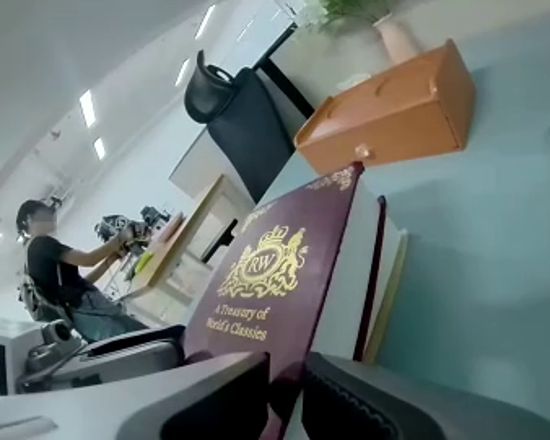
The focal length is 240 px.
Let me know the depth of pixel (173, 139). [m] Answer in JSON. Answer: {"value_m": 5.33}
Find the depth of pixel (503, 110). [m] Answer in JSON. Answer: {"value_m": 0.20}
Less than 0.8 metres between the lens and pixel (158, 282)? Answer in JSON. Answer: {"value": false}
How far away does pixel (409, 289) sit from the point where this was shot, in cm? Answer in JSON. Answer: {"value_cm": 18}
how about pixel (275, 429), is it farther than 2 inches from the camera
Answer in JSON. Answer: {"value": true}
